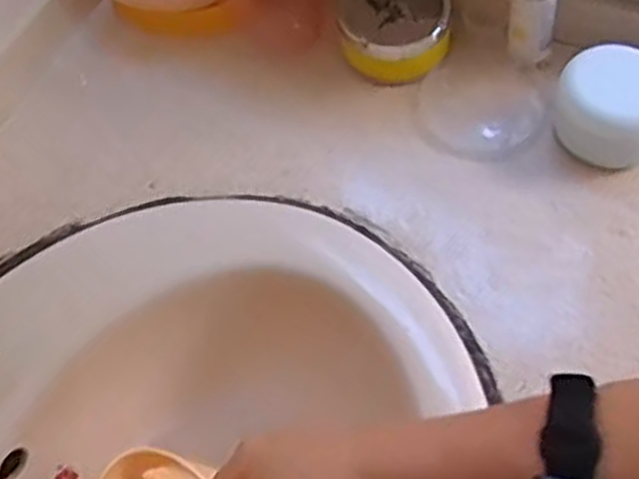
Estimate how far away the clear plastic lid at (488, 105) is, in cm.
74.4
